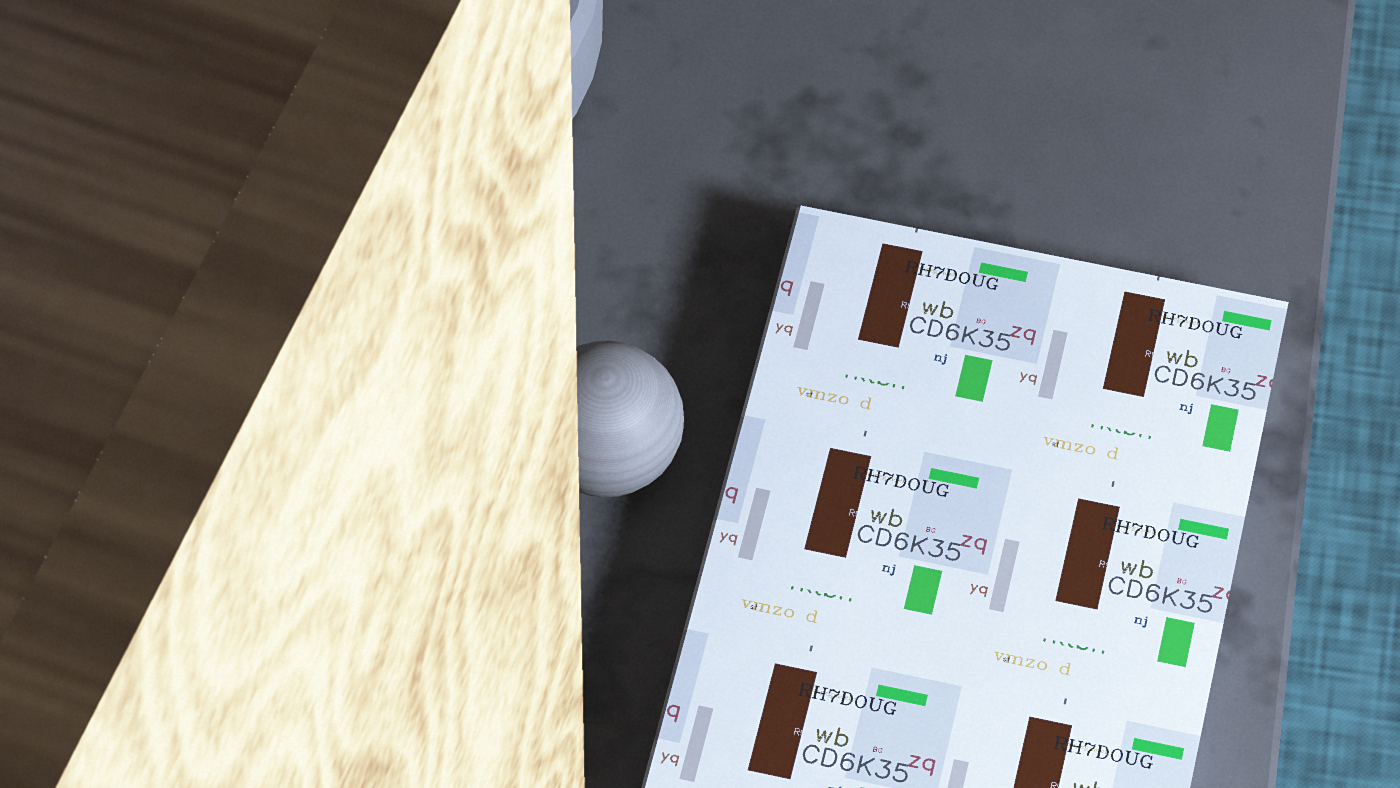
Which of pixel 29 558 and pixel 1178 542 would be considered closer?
pixel 29 558

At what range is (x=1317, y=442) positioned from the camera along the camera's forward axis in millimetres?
2133

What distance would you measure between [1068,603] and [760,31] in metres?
0.207

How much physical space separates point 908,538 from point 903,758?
6.2cm

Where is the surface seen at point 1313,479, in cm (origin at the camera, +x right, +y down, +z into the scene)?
(26.0, 3.6, 212.3)

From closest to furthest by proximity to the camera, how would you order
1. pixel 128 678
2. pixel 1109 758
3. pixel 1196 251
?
1. pixel 128 678
2. pixel 1109 758
3. pixel 1196 251

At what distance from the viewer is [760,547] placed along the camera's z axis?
4.114 feet

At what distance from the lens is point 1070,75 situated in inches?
53.54

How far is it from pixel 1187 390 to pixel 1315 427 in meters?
0.868

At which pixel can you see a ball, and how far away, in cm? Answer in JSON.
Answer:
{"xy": [624, 418], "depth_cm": 125.8}

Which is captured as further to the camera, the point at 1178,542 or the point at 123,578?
the point at 1178,542

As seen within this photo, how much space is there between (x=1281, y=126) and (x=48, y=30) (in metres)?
0.791

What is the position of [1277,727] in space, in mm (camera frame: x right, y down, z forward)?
(145, 84, 1256)

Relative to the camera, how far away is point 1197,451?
4.168ft

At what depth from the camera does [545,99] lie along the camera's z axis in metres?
0.656

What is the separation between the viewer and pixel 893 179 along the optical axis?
134.1 cm

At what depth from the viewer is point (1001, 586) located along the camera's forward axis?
124.9 centimetres

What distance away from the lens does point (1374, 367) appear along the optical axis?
2.153m
